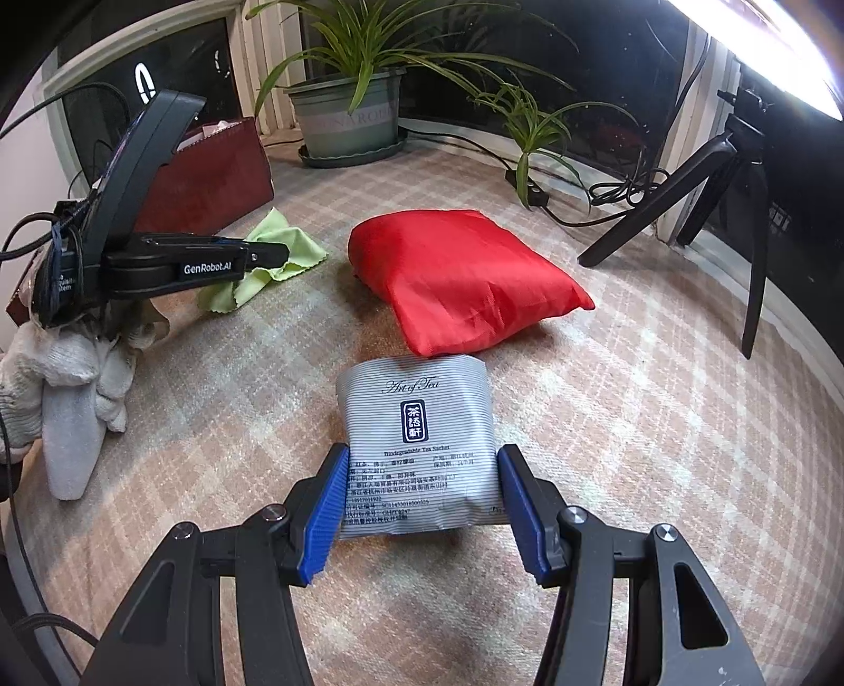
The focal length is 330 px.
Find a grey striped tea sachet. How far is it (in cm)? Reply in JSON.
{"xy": [417, 438], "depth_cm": 11.7}
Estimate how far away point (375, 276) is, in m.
0.159
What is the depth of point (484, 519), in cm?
10.3
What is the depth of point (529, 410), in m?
0.154
